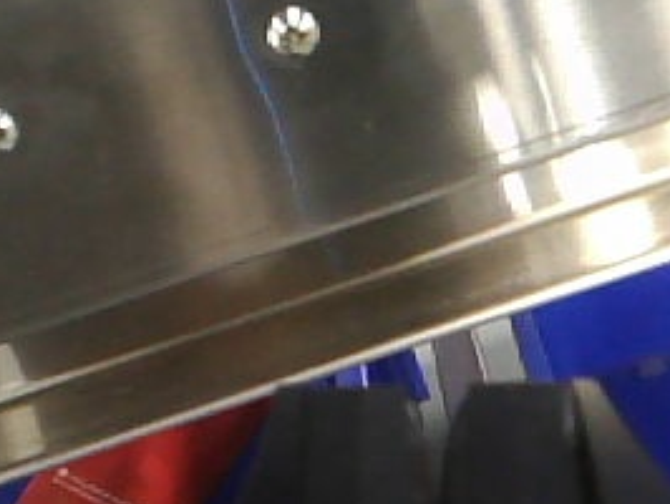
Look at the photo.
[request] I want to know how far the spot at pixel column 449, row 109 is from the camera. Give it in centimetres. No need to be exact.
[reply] Roughly 23 centimetres.
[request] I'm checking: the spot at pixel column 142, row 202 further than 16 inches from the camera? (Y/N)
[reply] N
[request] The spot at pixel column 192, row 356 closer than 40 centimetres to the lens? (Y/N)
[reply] Y
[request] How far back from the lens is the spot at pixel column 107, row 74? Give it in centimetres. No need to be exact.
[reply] It's about 22 centimetres away.
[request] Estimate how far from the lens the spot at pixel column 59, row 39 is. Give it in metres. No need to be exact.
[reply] I'd estimate 0.22 metres.
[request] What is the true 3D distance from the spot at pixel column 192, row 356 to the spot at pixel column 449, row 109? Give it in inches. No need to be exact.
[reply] Close to 3 inches.
